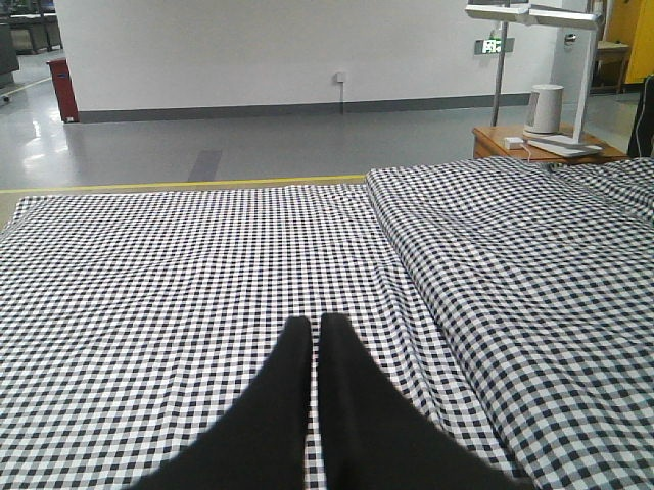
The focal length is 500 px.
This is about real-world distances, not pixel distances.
Going straight from the spot at pixel (128, 170) to the spot at pixel (193, 65) covers 144.4 cm.
Between the spot at pixel (193, 65) and the spot at pixel (128, 170), the one more in the foreground is the spot at pixel (128, 170).
The spot at pixel (306, 358) is at a depth of 9.5 cm.
The spot at pixel (336, 401) sits 8.2 cm from the camera.
In this image, the depth of the spot at pixel (264, 271) is roughly 105.8 cm.
The spot at pixel (46, 351) is at a depth of 83.3 cm.
